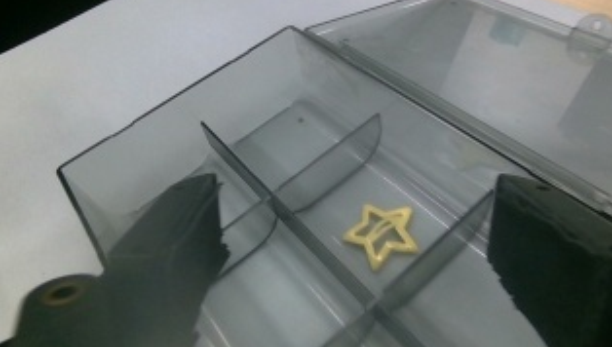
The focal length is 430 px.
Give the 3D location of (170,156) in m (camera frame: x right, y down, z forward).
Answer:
(-0.064, -0.008, 0.202)

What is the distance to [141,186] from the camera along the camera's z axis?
20.1cm

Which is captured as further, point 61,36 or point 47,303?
point 61,36

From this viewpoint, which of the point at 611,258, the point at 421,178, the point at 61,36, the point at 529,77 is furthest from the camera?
the point at 61,36

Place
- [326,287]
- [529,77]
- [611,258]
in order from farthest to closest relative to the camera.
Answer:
1. [529,77]
2. [326,287]
3. [611,258]

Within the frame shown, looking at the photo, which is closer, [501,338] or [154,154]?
[501,338]

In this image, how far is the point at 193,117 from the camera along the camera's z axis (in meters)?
0.198

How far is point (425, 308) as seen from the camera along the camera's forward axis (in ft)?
0.494

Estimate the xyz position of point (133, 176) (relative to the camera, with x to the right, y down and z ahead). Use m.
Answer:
(-0.078, 0.001, 0.194)

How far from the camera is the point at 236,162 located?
185mm

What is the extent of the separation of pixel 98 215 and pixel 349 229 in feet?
0.340

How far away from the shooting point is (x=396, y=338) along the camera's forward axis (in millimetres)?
141

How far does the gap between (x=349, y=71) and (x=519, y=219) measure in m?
0.120

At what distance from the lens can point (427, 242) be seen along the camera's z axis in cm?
16.5

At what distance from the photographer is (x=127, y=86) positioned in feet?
0.907

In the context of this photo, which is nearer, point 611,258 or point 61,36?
point 611,258

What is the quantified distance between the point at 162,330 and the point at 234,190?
0.444 feet

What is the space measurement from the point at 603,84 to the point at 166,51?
26.0cm

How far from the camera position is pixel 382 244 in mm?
169

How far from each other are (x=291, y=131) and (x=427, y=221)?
3.39 inches

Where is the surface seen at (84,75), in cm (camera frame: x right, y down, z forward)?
(-15.2, -6.8, 29.5)

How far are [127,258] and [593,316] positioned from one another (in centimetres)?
7.5

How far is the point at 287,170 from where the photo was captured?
0.205 m
